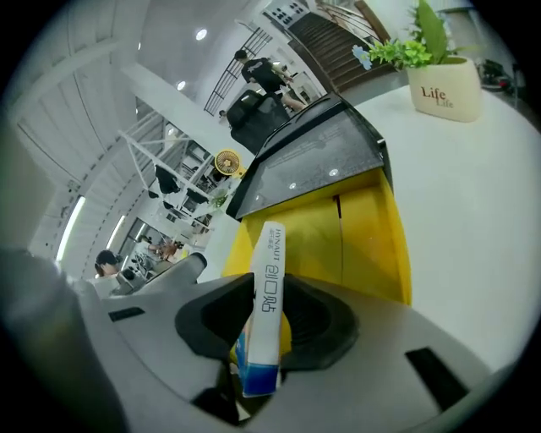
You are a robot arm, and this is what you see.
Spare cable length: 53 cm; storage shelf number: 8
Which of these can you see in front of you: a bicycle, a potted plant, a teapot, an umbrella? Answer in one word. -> Plant
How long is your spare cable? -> The spare cable is 53 cm long.
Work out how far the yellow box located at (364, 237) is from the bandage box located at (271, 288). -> It's about 3.8 inches.
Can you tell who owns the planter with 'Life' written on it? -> No, I can't tell who owns the planter from what I see.
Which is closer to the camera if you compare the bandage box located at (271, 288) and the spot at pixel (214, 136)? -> It looks like the bandage box located at (271, 288) is nearer.
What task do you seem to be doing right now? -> I seem to be moving a slim white and blue box held in my gripper into or out of a yellow container.
